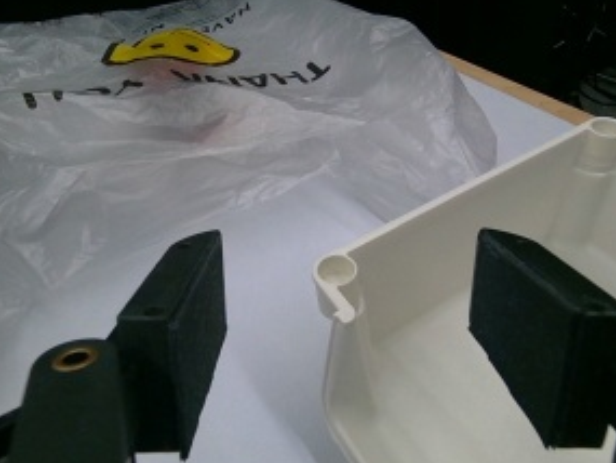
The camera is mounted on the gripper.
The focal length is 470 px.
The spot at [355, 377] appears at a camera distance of 8.1 in.
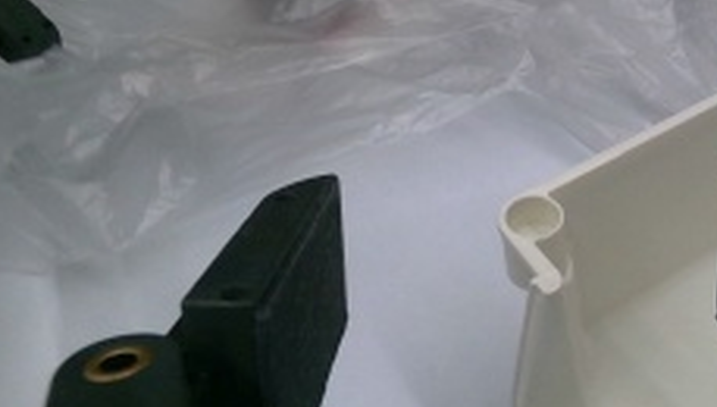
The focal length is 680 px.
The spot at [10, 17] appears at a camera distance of 12.3 in.
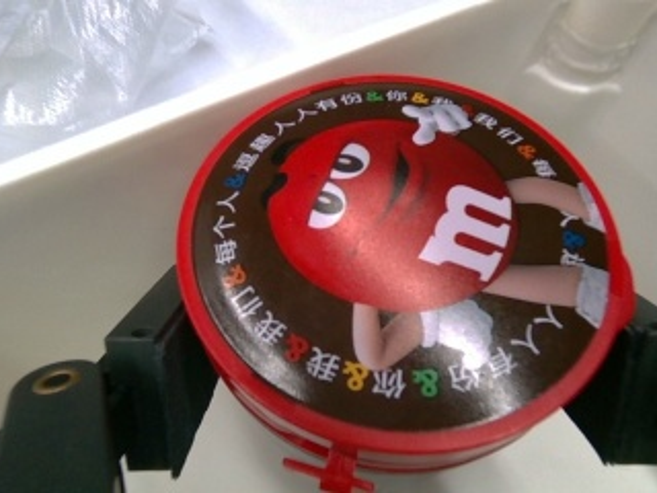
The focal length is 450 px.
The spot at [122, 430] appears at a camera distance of 2.5 in.
